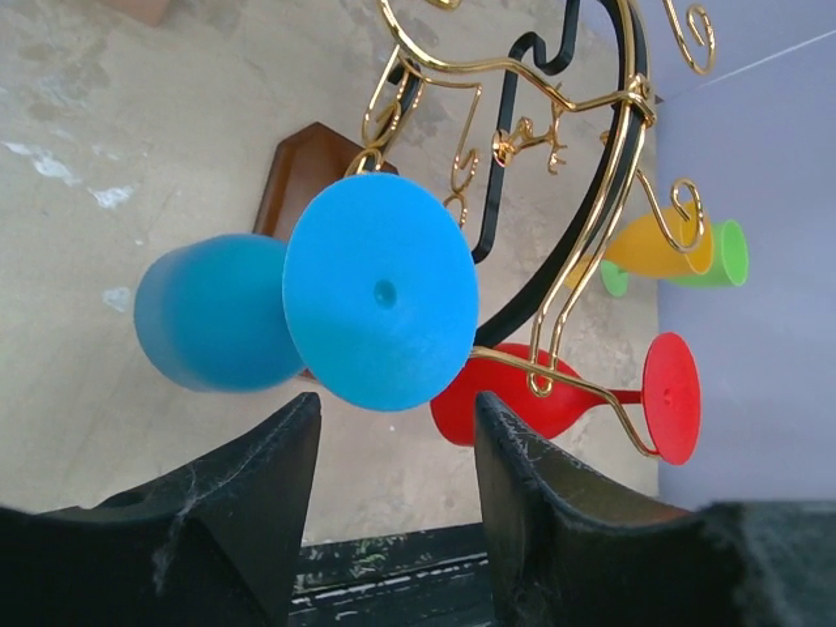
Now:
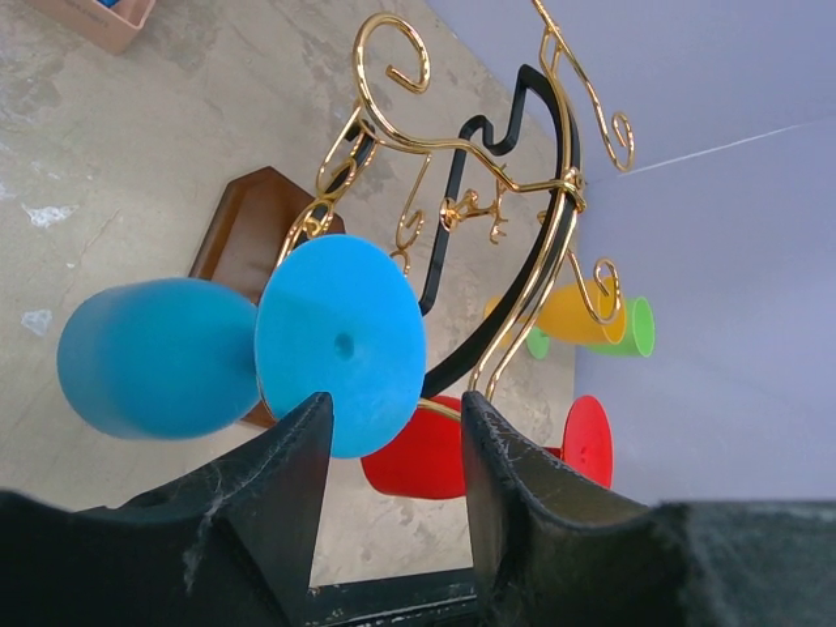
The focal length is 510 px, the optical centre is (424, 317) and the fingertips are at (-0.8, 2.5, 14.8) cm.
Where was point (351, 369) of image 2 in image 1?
[394, 317]
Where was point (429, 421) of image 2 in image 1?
[497, 369]
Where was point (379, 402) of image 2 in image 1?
[428, 351]
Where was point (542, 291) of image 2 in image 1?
[609, 222]
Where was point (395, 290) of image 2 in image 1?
[436, 232]
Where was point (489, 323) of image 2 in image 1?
[550, 262]
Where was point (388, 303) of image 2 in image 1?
[430, 246]
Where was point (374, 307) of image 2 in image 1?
[415, 251]
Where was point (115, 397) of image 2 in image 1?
[187, 359]
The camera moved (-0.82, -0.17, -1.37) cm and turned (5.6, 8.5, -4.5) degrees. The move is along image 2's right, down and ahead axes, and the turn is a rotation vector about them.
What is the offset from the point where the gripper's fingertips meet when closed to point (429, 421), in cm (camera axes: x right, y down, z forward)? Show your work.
Match in image 1: (497, 369)
Lens distortion: small, but the parallax is too slight for a reliable depth
Depth ≈ 36.3 cm
Right of the camera = (x - centre x) × depth / focal length = (429 - 424) × 36.3 / 510 = 0.4 cm
Down from the camera = (y - centre y) × depth / focal length = (421 - 317) × 36.3 / 510 = 7.4 cm
Offset = (right, down, depth) - fingertips = (0.4, 7.4, 36.3) - (-0.8, 2.5, 14.8) = (1.2, 4.9, 21.5) cm
Between the fingers? no
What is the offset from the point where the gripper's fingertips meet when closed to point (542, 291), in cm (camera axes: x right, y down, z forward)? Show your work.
Match in image 1: (609, 222)
Lens distortion: small, but the parallax is too slight for a reliable depth
Depth ≈ 25.2 cm
Right of the camera = (x - centre x) × depth / focal length = (542 - 424) × 25.2 / 510 = 5.8 cm
Down from the camera = (y - centre y) × depth / focal length = (291 - 317) × 25.2 / 510 = -1.3 cm
Offset = (right, down, depth) - fingertips = (5.8, -1.3, 25.2) - (-0.8, 2.5, 14.8) = (6.6, -3.8, 10.4) cm
Between the fingers? no
